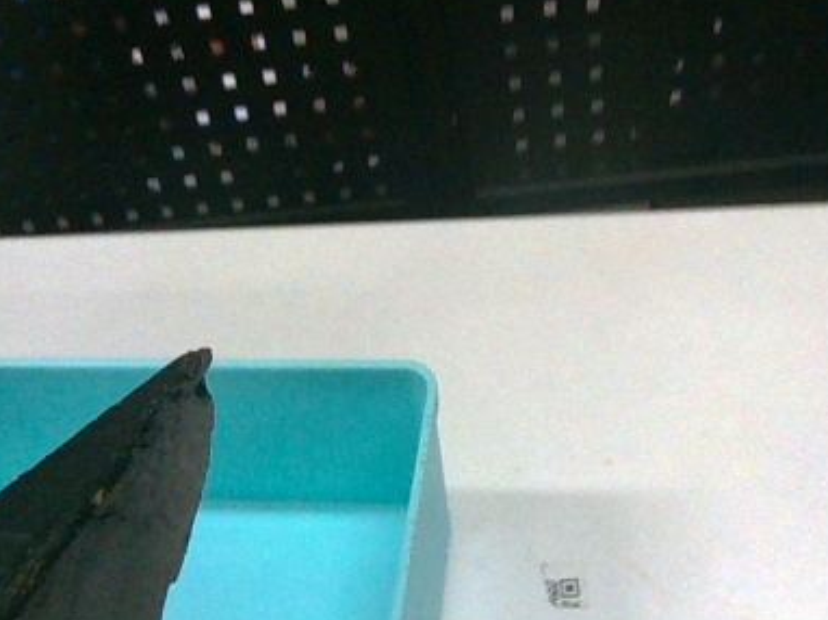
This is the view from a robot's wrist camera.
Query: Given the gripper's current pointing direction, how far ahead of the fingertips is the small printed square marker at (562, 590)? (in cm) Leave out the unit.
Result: 15.9
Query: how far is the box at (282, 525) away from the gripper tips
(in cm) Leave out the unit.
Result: 34.6
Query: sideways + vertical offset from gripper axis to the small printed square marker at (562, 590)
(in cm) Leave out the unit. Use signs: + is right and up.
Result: [1.7, -26.1]
